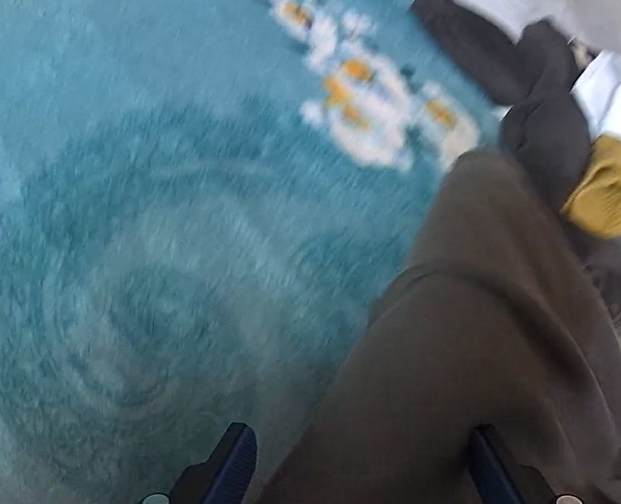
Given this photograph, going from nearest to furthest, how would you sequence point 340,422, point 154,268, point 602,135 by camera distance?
point 340,422, point 154,268, point 602,135

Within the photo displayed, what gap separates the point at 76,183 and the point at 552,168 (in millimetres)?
316

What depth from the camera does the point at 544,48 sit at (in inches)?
12.44

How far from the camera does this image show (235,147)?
183 mm

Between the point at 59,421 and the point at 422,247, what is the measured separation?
163 millimetres

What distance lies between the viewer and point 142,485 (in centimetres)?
11.8

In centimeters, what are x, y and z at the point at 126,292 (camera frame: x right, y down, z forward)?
(-7.5, 1.3, 14.0)

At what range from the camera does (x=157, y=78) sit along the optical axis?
0.17m

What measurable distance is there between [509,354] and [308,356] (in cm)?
9.0

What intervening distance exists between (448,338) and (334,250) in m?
0.09

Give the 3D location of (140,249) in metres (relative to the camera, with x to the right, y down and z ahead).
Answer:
(-0.072, -0.004, 0.148)

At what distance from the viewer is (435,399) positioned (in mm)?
109

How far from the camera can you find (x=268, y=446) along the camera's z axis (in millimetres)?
148

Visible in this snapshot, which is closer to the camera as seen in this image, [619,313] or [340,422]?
[340,422]

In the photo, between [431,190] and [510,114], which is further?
[510,114]

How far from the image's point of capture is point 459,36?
0.30 m

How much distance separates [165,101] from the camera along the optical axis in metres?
0.17

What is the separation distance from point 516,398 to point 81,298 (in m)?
0.17

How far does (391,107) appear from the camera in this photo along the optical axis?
246 millimetres

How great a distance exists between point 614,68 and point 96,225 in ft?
1.63

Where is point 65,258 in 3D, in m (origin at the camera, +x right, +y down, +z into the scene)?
(-0.101, -0.003, 0.132)

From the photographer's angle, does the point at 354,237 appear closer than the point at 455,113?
Yes

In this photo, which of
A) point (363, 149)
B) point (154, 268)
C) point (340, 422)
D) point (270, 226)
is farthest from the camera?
point (363, 149)
